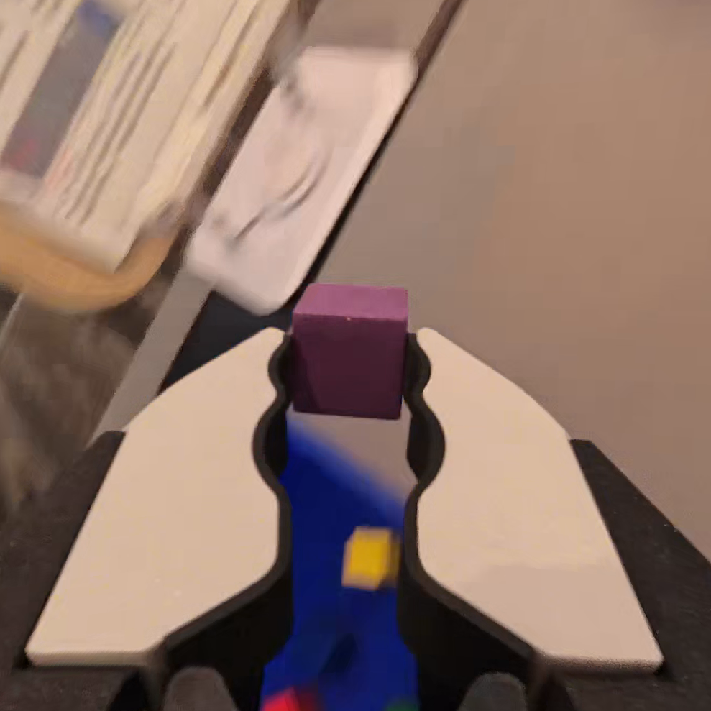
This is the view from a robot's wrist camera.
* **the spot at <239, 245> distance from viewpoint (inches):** 20.8
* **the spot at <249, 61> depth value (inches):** 13.9
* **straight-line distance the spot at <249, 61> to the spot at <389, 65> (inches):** 6.7
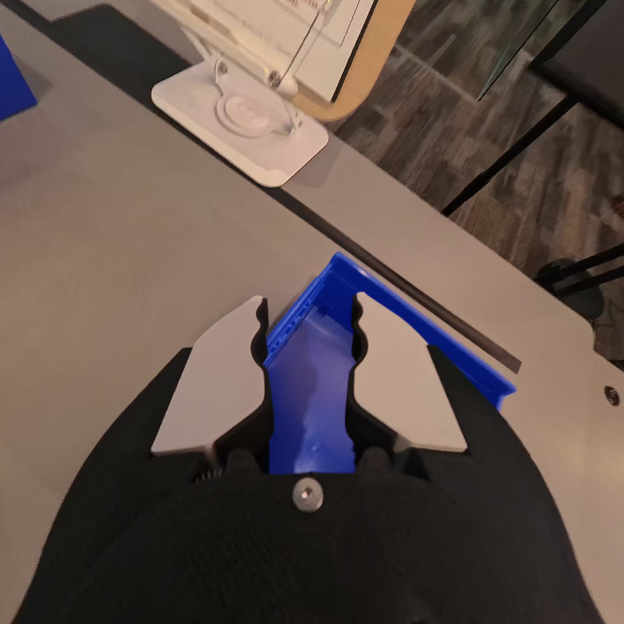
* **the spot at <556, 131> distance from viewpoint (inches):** 86.8
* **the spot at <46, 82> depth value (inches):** 13.1
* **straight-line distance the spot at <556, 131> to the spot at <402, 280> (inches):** 119.7
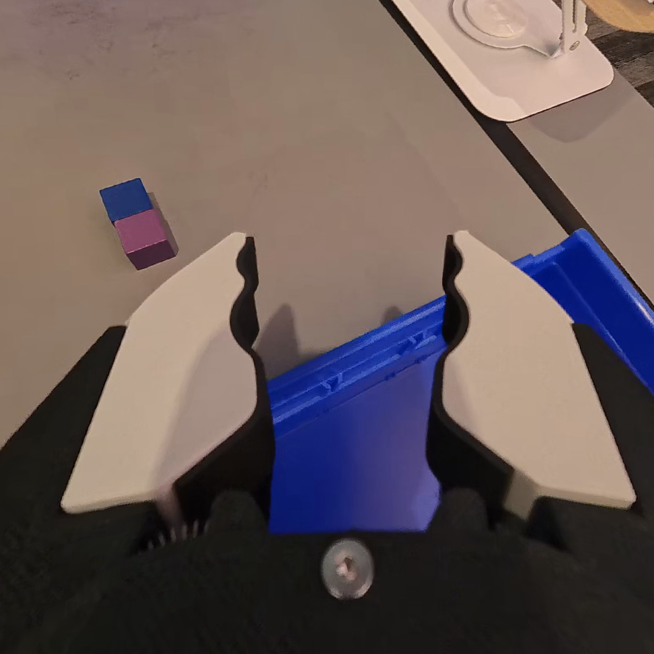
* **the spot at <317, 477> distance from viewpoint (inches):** 10.5
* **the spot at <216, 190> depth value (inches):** 12.3
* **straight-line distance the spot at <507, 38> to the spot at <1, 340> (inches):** 18.3
